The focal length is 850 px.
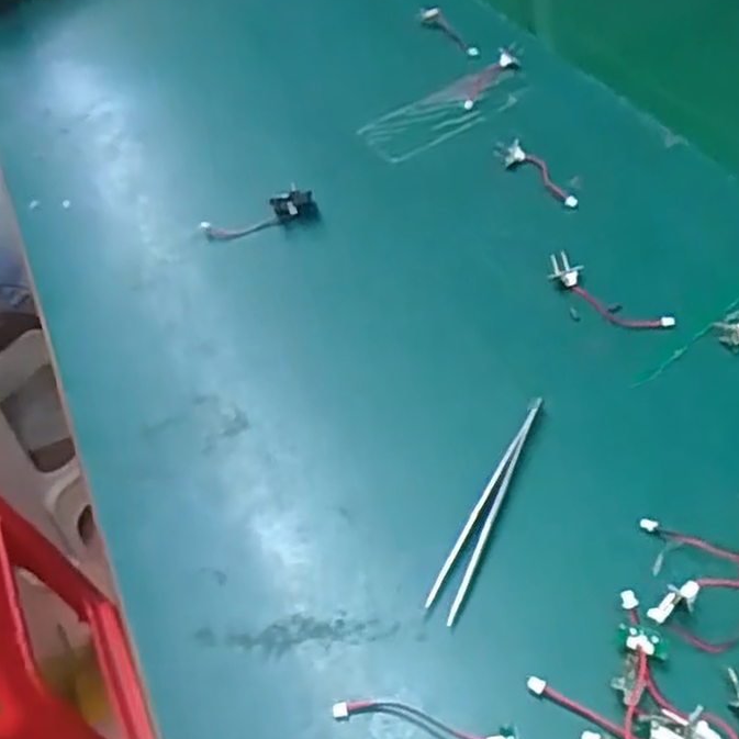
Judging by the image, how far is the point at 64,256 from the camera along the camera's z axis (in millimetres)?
507

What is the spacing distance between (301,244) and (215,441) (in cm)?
14.1

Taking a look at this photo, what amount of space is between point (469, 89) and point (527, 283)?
194 millimetres

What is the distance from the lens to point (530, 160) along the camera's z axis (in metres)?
0.482

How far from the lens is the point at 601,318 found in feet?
1.289

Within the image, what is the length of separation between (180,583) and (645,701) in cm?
17.0

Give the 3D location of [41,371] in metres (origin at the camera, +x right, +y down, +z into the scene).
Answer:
(-0.619, 0.005, 1.580)

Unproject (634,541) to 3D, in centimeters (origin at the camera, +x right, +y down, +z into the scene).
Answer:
(9.5, 6.2, 30.9)

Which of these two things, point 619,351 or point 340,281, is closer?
point 619,351

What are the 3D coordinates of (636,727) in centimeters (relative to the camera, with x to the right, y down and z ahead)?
(8.2, 11.0, 26.2)

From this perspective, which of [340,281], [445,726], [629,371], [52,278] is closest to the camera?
[445,726]

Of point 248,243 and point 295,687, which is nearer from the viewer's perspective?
point 295,687

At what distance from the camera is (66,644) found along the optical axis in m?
1.181

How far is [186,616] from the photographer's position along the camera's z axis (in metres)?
0.312

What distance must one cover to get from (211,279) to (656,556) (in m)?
0.268

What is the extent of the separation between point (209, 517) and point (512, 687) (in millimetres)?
139

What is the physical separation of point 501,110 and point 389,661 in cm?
35.5

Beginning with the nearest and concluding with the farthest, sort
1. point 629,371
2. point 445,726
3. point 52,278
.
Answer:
point 445,726 → point 629,371 → point 52,278

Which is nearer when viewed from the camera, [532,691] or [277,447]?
[532,691]

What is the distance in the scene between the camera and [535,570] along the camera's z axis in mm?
306

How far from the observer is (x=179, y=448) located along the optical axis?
0.374 meters

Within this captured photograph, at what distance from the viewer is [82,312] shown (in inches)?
18.12

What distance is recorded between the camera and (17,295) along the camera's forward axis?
998 mm
